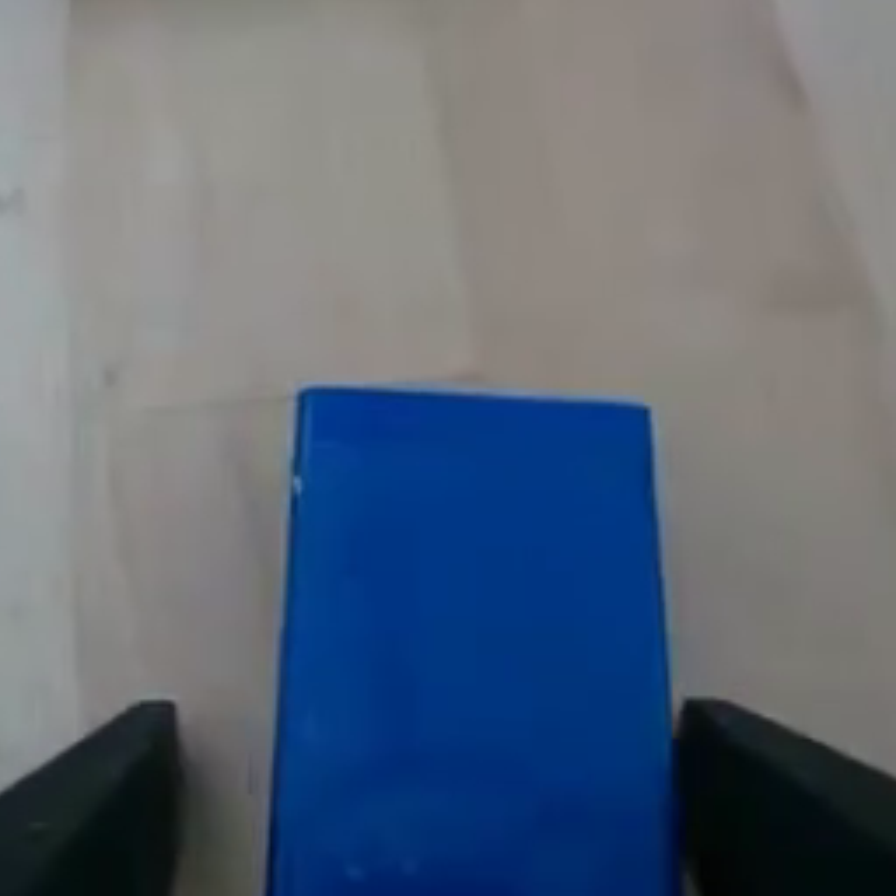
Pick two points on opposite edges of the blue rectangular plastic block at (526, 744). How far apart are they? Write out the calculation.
Physical span ~ 3.2 cm
Edges: (276, 737), (668, 749)
Span in the image = sqrt((668 - 276)**2 + (749 - 737)**2) = 392 px
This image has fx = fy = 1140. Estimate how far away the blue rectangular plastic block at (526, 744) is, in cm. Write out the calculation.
Distance from the camera = focal length * physical span / span in the image = 1140 * 3.2 / 392 = 9.3 cm
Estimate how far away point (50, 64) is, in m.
0.142
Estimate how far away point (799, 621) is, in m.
0.112
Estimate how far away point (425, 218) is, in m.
0.131
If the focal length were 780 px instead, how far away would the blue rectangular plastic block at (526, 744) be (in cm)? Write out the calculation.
Distance from the camera = focal length * physical span / span in the image = 780 * 3.2 / 392 = 6.4 cm
